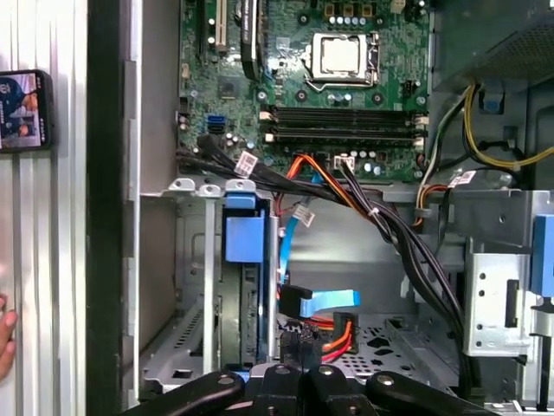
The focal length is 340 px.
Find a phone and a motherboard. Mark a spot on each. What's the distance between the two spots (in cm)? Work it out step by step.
Phone: pixel (26, 90), depth ≈ 33.8 cm
Motherboard: pixel (286, 78), depth ≈ 33.5 cm
Offset across the image ≈ 25.9 cm
Depth offset = 33.8 - 33.5 = 0.3 cm
Straight-line distance = sqrt(offset across the image^2 + depth offset^2) = sqrt(25.9^2 + 0.3^2) = 25.9 cm
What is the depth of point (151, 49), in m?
0.255
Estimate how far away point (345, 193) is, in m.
0.287
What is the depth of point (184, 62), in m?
0.333
